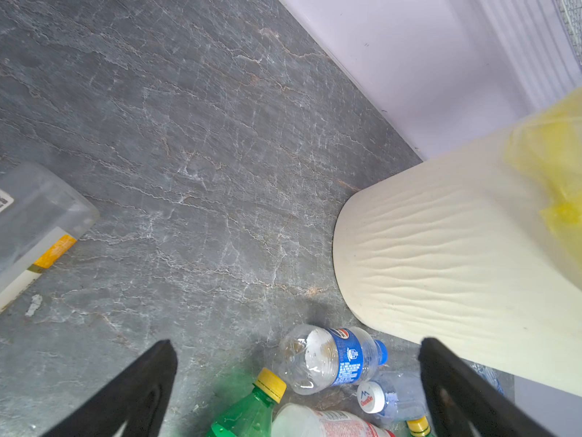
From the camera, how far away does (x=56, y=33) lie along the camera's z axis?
228mm

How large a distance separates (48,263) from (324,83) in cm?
41.5

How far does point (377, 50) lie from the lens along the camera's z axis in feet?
1.436

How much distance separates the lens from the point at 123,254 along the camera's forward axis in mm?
230

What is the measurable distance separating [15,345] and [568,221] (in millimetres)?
390

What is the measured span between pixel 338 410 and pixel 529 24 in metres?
0.573

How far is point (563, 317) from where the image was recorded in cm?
16.2

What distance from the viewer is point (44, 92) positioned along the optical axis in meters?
0.217

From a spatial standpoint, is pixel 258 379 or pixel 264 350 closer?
pixel 258 379

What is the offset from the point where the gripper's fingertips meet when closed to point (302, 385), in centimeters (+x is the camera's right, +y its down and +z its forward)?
(1.2, 11.0, 15.9)

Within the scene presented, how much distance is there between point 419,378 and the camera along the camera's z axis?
358 mm

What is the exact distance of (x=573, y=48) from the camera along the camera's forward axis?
354 mm

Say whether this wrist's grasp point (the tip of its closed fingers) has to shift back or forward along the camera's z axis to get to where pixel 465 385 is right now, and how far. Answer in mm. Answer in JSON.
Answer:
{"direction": "back", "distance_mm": 24}

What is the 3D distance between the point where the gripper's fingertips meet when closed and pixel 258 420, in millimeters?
184

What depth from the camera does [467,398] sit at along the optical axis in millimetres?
69

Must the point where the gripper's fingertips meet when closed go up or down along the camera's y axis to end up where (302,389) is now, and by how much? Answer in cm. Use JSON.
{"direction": "down", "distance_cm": 11.4}

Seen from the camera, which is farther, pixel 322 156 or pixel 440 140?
pixel 440 140

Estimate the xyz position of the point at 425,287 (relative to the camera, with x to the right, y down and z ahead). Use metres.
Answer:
(0.132, 0.063, 0.243)

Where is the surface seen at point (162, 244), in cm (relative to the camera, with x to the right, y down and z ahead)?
(-13.0, 2.5, 24.9)

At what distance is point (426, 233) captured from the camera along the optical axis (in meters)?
0.240

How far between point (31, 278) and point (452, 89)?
0.615 metres

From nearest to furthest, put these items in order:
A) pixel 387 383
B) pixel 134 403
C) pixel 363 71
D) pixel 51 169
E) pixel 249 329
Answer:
pixel 134 403, pixel 51 169, pixel 249 329, pixel 387 383, pixel 363 71

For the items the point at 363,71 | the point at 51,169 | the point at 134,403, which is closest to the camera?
the point at 134,403

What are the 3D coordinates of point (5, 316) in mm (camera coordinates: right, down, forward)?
(-215, 69, 186)

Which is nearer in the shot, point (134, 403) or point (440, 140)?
point (134, 403)

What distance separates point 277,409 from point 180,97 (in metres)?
0.354

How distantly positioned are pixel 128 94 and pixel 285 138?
0.190 meters
